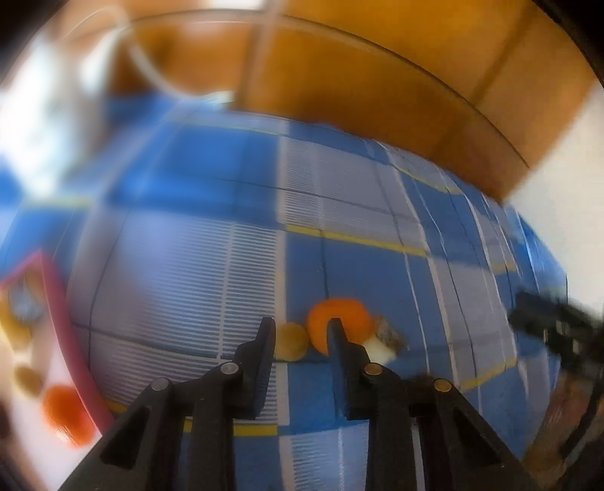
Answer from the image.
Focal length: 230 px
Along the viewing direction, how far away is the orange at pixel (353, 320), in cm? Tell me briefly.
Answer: It's about 14.1 centimetres away.
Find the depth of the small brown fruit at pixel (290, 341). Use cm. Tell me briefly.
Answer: Estimated at 13.9 centimetres.
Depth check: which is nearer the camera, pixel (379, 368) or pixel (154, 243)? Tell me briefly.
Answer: Closer: pixel (379, 368)
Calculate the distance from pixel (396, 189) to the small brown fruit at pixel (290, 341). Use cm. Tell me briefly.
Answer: 25.2 centimetres
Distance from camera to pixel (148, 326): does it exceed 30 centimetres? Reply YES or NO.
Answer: NO
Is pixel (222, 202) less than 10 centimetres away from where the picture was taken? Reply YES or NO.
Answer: NO
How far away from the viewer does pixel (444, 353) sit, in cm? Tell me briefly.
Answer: 18.4 centimetres from the camera.
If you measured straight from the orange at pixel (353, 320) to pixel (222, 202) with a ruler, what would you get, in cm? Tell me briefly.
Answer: Estimated: 14.4 centimetres.
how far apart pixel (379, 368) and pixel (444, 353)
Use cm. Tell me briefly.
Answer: Close to 16.6 centimetres.
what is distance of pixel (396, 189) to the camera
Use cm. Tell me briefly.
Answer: Maybe 28.7 centimetres.
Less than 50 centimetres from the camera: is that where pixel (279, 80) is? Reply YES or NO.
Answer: YES
